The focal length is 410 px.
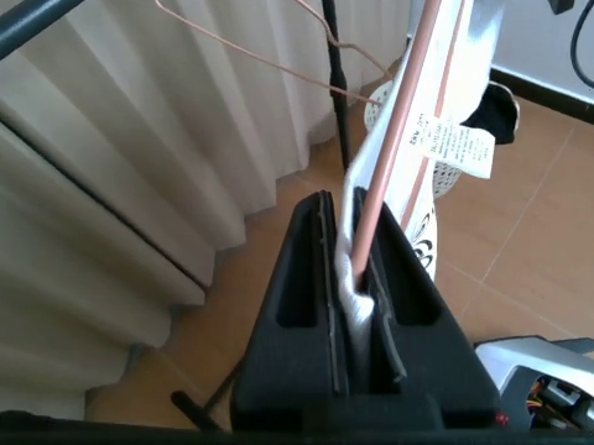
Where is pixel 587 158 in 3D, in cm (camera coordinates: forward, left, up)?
(147.5, -110.0, 24.2)

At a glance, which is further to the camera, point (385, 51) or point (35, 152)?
point (385, 51)

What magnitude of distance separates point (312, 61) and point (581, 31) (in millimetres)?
938

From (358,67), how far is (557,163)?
0.847m

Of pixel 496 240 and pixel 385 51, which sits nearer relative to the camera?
pixel 496 240

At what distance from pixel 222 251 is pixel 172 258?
1.178 ft

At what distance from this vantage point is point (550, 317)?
4.075ft

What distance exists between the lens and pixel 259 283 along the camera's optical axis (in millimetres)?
1473

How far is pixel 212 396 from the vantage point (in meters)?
1.314

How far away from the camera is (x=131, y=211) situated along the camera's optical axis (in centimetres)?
99.6

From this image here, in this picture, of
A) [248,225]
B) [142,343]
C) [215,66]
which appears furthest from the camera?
[248,225]

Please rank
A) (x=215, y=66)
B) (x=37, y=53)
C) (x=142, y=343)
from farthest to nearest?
(x=142, y=343), (x=215, y=66), (x=37, y=53)

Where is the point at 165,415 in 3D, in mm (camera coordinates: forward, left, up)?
(1318, 429, -633)

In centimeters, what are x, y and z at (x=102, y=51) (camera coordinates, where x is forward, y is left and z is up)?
(76.6, 36.7, 32.3)

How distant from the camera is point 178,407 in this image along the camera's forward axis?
1310 mm

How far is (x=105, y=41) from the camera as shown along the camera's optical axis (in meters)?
0.763

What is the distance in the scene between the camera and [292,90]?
1.289 m

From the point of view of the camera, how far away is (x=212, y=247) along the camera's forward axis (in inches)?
58.37

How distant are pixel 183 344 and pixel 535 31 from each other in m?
1.716

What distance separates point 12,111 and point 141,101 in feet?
0.899

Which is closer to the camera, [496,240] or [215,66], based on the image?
[215,66]

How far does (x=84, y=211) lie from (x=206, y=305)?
2.297 ft

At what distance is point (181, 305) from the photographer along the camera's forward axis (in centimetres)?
149.2
